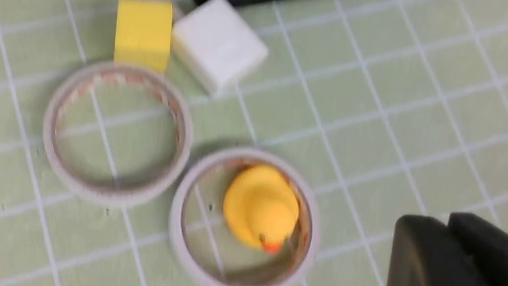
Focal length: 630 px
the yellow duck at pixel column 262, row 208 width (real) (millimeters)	50
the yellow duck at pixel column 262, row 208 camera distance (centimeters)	38
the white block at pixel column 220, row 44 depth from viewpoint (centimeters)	42
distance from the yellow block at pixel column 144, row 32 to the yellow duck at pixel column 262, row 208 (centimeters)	13
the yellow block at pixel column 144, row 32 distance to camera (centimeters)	41
